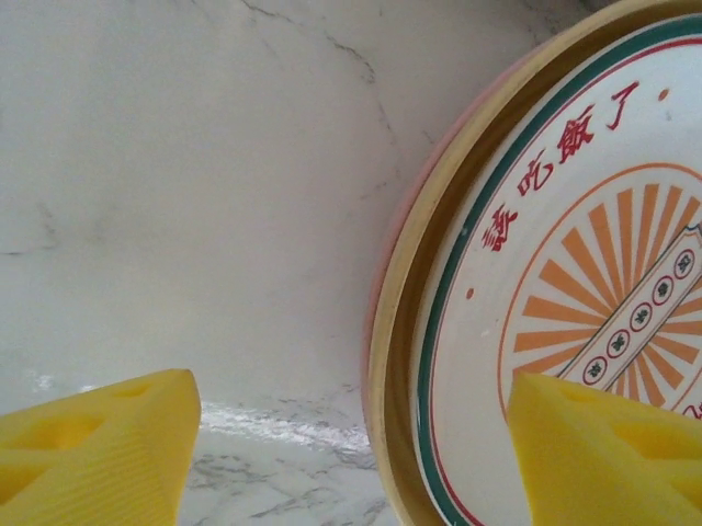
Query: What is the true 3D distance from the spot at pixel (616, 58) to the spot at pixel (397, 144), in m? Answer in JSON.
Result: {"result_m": 0.06}
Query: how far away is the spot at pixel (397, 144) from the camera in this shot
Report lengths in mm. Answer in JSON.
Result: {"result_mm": 136}
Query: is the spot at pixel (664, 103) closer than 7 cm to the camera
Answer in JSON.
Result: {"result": false}
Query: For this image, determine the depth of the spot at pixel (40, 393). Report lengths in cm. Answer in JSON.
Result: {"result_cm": 12}
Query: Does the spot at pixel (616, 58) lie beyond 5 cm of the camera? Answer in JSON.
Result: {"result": true}
